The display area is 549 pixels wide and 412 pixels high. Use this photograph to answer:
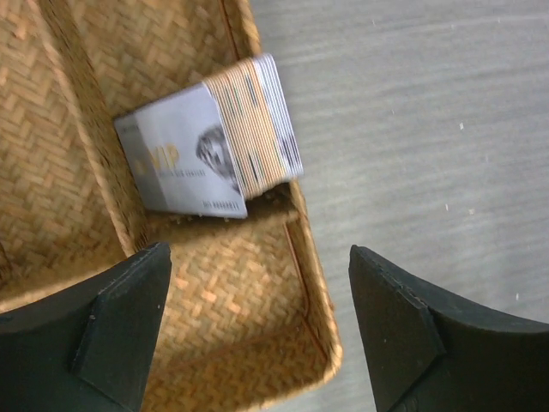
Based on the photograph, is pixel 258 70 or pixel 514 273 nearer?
pixel 258 70

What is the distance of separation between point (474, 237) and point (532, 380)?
0.255 metres

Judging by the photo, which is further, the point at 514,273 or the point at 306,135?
the point at 514,273

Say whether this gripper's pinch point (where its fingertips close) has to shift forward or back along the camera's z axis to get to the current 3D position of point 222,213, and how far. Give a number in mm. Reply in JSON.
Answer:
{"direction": "forward", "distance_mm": 28}

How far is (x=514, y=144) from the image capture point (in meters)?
0.270

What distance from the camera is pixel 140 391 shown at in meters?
0.114

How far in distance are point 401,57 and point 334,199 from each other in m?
0.100

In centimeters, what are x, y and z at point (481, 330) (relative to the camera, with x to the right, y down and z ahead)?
(3.5, 2.1, 6.2)

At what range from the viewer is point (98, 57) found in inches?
7.88

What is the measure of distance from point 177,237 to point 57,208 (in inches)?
3.27

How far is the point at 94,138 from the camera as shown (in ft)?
0.565

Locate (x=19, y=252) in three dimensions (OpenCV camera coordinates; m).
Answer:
(-0.152, 0.028, 0.215)

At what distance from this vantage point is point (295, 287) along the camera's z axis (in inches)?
10.13

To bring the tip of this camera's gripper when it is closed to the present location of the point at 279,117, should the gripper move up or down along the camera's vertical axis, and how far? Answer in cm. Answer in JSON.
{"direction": "up", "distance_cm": 5.8}

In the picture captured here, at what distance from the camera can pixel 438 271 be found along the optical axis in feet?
0.926

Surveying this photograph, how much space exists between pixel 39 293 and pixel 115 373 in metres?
0.114

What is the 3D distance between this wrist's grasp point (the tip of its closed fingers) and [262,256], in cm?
9.9

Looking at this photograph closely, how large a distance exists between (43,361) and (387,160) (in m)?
0.230

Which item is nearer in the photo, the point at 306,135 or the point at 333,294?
the point at 306,135

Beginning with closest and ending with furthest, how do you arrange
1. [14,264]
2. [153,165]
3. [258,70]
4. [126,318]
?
1. [126,318]
2. [258,70]
3. [153,165]
4. [14,264]

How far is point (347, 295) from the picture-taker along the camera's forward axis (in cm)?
27.0

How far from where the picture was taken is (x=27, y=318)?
0.243 ft

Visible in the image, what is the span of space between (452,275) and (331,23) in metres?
0.202

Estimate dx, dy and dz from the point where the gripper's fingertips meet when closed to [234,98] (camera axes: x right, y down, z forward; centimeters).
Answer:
(-1.0, -6.5, 1.0)

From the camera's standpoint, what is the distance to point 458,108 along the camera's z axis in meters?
0.255

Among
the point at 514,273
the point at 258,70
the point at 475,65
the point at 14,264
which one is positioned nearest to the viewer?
the point at 258,70

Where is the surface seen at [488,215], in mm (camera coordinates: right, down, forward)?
(160, 7, 280)
